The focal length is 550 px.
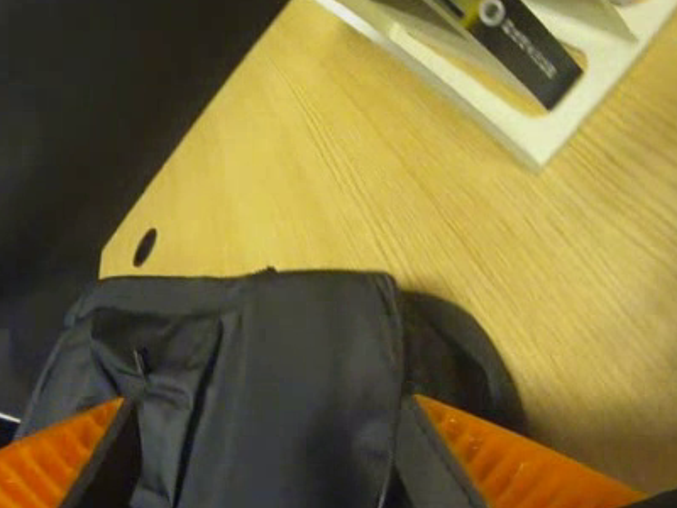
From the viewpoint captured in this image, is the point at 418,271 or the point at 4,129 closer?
the point at 418,271

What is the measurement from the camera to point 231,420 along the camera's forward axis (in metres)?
0.335

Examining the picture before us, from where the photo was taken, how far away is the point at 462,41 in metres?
0.268

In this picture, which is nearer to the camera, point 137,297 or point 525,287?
point 525,287

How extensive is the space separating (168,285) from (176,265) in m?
0.141

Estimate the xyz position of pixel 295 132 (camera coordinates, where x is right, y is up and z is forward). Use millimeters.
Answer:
(-41, 133, 512)

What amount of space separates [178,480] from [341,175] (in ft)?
0.958

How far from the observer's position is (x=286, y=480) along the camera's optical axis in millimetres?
279

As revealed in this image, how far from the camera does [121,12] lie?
1.871 ft

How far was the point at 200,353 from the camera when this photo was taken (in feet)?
1.276

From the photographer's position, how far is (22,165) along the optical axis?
27.20 inches

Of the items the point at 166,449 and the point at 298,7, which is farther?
the point at 298,7

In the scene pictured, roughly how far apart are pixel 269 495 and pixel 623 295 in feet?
0.726

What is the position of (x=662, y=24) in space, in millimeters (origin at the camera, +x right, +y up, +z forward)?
(194, 138, 246)

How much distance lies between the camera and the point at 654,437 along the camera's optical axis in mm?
202

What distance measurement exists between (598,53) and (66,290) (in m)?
0.968

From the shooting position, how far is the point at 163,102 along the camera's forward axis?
703 millimetres

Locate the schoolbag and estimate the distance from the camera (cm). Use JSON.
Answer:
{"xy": [253, 452], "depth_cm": 30.7}
